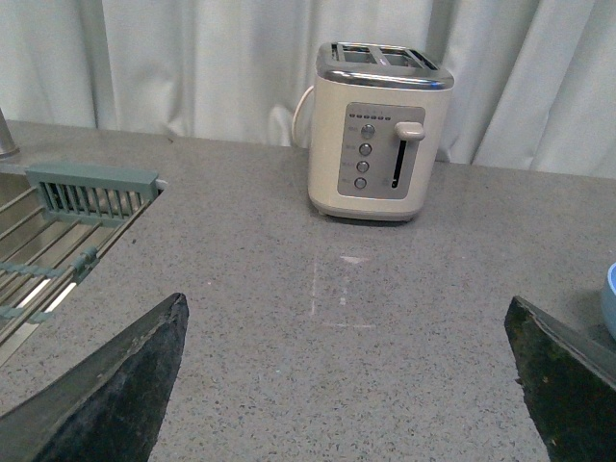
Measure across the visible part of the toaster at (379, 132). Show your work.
Physical size ~ 14.4 cm
Opposite edges: (312, 127), (439, 137)
Apparent size = sqrt((439 - 312)**2 + (137 - 127)**2) = 127 px
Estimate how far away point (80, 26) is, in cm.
64.9
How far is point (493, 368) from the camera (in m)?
0.32
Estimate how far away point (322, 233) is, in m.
0.47
